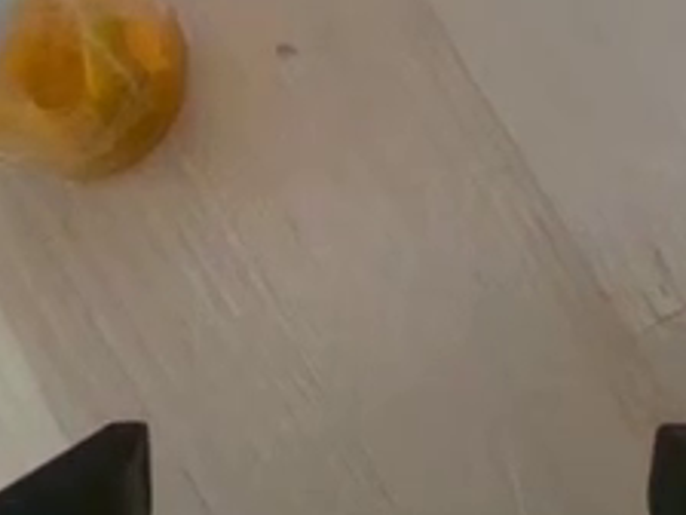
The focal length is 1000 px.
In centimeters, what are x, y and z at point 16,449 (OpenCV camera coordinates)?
(-6.1, 3.6, 18.2)

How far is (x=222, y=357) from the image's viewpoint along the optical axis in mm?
174

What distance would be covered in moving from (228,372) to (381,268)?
0.107 feet

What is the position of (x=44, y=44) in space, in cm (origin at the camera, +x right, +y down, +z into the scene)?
(-3.8, -2.7, 12.8)

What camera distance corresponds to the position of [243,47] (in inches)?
7.03

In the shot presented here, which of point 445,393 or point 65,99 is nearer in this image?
point 65,99

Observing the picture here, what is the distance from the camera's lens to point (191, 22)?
18.2cm

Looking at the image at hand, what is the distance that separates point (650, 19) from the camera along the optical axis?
0.531 ft

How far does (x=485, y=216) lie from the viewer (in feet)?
0.542

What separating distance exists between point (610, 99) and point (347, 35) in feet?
0.151

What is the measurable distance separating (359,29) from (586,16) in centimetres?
3.8

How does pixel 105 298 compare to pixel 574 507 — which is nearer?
pixel 574 507

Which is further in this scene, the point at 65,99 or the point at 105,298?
the point at 105,298

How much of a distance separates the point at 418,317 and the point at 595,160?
0.126ft

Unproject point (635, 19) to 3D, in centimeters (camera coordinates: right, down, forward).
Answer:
(4.7, -3.8, 16.3)

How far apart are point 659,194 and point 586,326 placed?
0.024m

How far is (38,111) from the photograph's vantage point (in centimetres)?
13.7

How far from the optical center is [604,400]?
15.8 centimetres

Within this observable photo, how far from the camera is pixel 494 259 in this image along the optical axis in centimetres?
16.4

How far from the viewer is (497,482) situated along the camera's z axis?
16.0 centimetres
